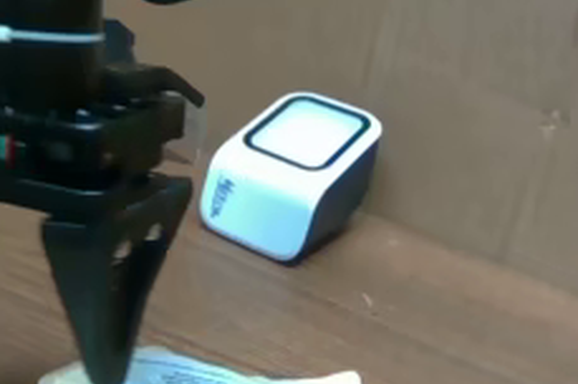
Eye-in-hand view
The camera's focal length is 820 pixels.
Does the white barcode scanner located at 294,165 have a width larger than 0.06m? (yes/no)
Yes.
